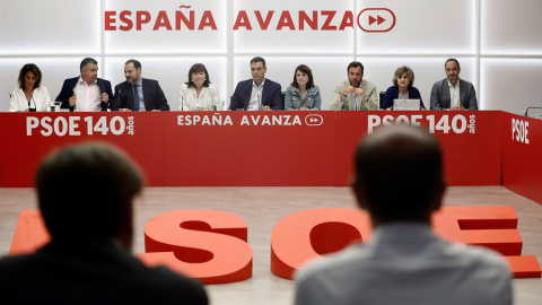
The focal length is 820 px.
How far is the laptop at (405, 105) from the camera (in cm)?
901.6
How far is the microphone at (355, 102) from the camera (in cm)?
931.2
